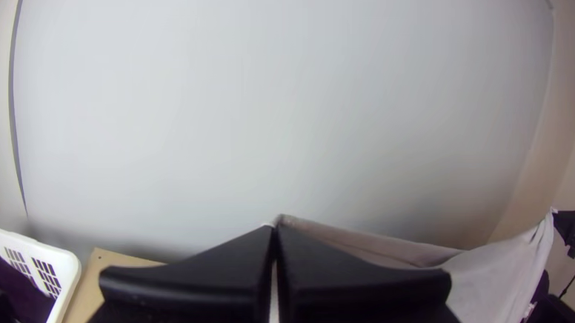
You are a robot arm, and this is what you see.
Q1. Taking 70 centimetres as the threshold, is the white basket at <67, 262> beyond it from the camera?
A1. No

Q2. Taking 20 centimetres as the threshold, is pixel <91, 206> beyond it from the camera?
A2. Yes

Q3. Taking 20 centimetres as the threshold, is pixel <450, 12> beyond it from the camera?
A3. Yes

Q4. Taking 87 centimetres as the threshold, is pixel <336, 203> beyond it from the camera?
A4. No

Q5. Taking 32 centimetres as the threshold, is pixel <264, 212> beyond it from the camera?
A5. Yes

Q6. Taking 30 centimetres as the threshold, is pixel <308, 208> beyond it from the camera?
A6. Yes

